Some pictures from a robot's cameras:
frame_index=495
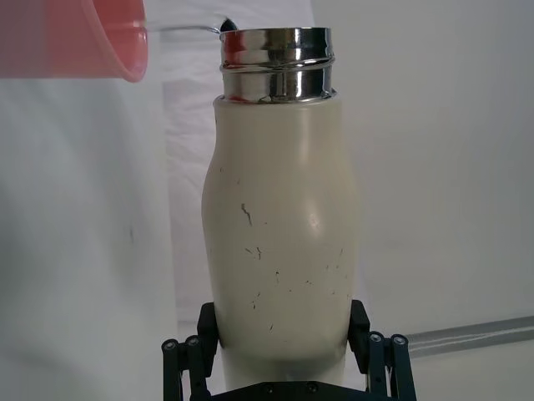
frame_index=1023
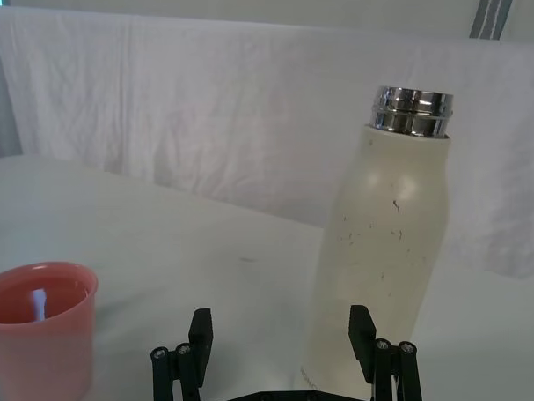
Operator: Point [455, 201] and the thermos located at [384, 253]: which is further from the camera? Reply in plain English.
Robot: Looks like point [455, 201].
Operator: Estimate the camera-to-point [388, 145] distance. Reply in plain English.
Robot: 0.179 meters.
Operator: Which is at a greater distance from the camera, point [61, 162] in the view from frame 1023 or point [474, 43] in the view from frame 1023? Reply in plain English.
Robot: Probably point [61, 162] in the view from frame 1023.
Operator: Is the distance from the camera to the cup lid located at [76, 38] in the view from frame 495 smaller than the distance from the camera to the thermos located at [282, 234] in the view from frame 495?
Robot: yes
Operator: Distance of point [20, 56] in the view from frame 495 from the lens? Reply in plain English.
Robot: It's about 0.097 meters away.
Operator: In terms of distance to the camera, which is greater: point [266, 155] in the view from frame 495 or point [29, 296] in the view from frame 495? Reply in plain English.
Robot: Point [29, 296] in the view from frame 495 is farther.
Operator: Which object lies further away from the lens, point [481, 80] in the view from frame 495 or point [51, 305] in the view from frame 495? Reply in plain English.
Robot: Point [481, 80] in the view from frame 495 is farther.
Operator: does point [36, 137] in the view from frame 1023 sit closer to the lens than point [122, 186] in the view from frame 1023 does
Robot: no
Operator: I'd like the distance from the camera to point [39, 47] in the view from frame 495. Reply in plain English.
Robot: I'd estimate 0.094 meters.
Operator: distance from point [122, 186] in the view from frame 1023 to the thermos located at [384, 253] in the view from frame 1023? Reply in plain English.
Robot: Roughly 0.575 meters in a straight line.
